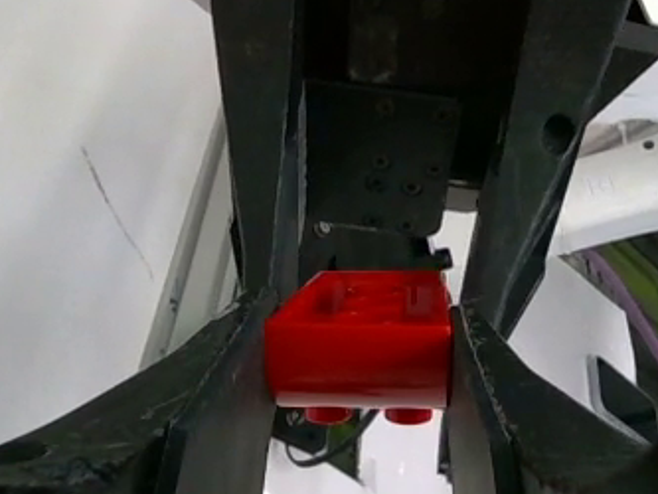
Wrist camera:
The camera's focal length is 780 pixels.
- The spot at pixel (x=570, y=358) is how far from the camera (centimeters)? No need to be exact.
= 89
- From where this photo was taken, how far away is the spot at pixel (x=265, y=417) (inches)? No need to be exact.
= 5
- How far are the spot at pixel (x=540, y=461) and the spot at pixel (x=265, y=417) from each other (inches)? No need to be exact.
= 3
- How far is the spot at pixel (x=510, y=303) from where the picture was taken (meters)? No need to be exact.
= 0.20
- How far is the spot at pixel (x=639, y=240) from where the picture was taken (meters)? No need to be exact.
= 3.77
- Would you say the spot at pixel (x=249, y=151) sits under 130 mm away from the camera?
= No.
